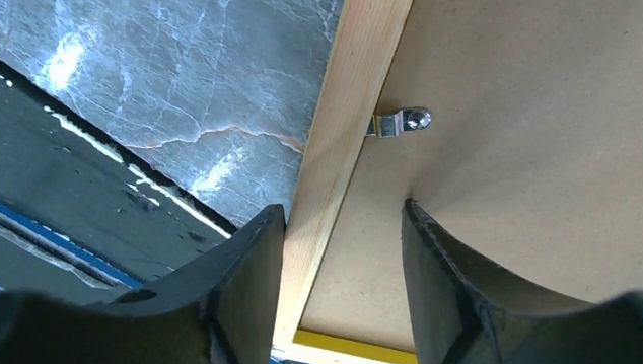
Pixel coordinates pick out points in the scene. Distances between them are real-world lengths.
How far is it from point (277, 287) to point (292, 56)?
0.229ft

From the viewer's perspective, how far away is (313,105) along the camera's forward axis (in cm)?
14.2

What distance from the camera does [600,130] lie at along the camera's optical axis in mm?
126

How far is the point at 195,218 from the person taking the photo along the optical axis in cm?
18.1

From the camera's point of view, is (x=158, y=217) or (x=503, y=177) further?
(x=158, y=217)

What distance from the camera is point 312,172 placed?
0.14 meters

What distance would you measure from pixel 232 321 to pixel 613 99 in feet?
0.38

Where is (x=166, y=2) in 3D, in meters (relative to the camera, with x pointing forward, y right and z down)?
(0.126, -0.044, -0.052)

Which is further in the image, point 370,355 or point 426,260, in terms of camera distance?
point 370,355

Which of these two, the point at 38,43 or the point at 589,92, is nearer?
the point at 589,92

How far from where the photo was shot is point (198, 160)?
0.533 feet

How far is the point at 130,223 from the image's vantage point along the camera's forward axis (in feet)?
0.61

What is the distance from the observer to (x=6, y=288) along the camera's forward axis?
22.5 centimetres

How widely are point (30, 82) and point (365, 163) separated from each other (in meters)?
0.11

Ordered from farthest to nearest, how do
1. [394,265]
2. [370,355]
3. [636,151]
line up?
[370,355] > [394,265] > [636,151]

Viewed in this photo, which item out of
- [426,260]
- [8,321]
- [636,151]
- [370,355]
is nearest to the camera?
[8,321]

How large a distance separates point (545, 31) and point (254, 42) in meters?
0.08

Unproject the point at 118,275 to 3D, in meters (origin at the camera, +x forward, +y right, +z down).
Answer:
(0.208, -0.093, 0.043)

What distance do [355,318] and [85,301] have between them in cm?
13.4

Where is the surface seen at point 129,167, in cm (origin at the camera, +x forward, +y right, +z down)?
(16.8, -7.2, -0.5)

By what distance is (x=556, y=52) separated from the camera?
113mm

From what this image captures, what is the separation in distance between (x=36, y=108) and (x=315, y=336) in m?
0.14

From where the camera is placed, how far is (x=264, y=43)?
0.428 feet
